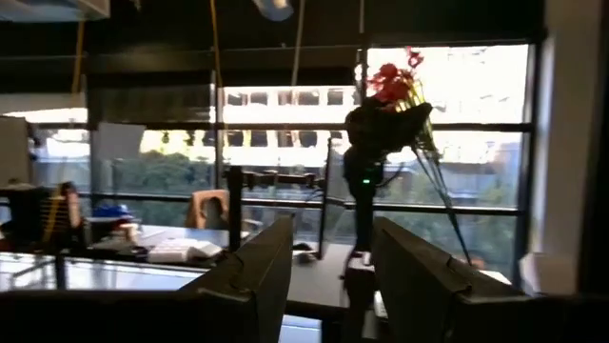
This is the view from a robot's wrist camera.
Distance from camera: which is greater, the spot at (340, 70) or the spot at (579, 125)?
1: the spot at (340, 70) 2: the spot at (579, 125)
1
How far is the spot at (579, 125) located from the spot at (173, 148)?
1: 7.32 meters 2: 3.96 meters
2
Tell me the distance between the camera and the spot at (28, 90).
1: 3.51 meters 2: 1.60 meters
1
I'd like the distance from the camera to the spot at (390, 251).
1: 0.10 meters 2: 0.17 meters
1
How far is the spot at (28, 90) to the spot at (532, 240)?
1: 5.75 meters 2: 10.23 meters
1
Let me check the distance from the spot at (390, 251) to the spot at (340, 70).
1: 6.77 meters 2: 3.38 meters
2
